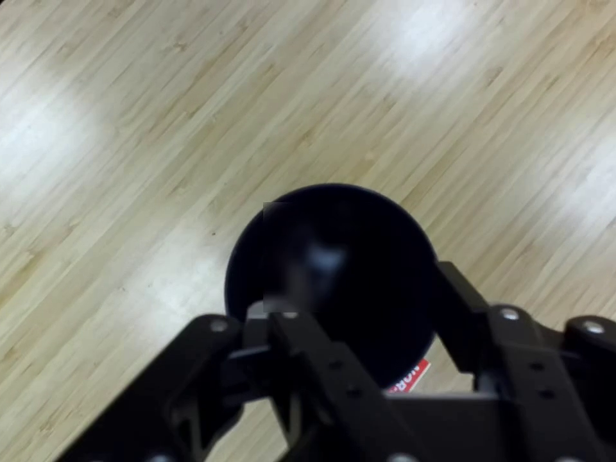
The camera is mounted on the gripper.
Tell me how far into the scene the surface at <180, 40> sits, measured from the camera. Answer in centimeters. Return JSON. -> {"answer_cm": 30.5}
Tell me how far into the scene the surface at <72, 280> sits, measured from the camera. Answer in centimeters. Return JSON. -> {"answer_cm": 29.2}
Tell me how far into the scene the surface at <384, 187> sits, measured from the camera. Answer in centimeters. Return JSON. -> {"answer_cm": 31.3}
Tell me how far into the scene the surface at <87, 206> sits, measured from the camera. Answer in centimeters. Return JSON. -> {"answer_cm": 29.4}
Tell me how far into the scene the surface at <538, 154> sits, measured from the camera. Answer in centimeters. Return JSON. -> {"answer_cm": 32.4}
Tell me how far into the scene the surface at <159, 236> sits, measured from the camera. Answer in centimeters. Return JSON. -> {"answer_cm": 29.8}
